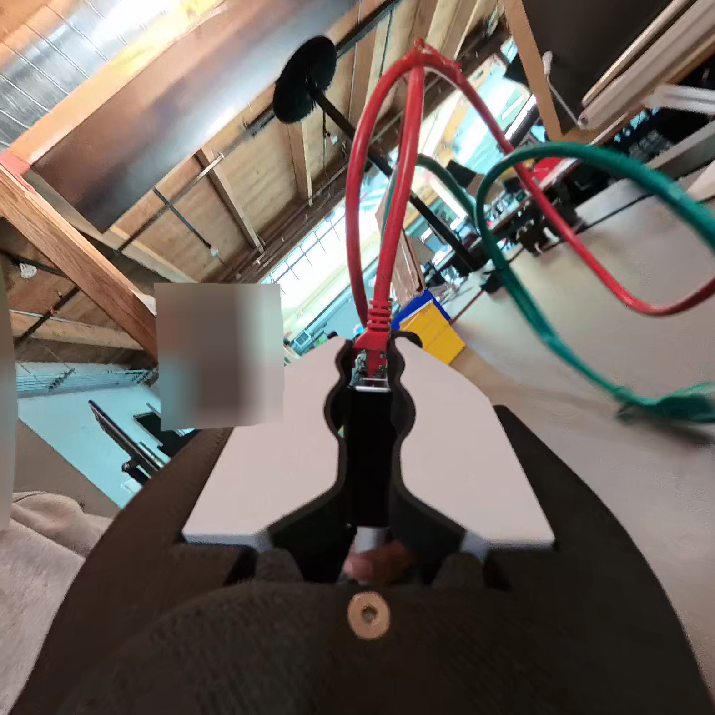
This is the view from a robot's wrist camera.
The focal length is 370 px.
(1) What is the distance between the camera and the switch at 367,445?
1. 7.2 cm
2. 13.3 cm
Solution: 2. 13.3 cm
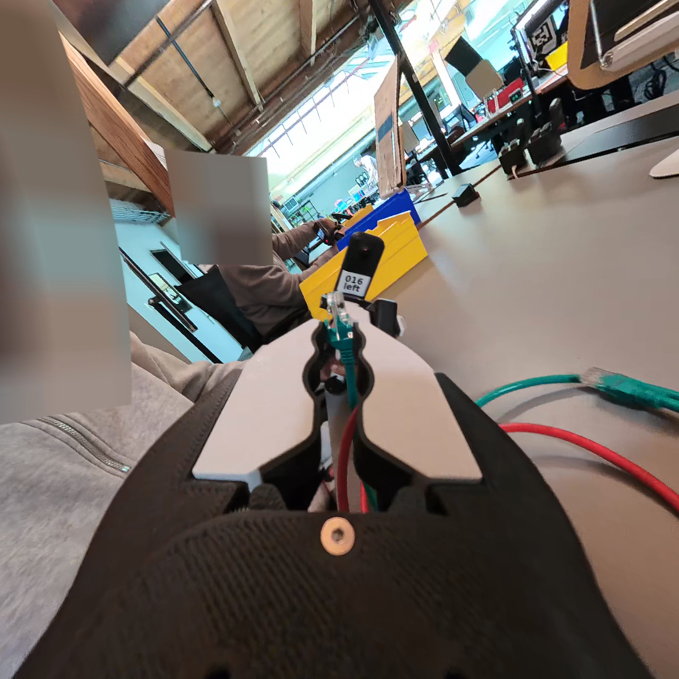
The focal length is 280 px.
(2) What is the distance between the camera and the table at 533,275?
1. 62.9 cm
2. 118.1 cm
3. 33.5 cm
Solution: 3. 33.5 cm
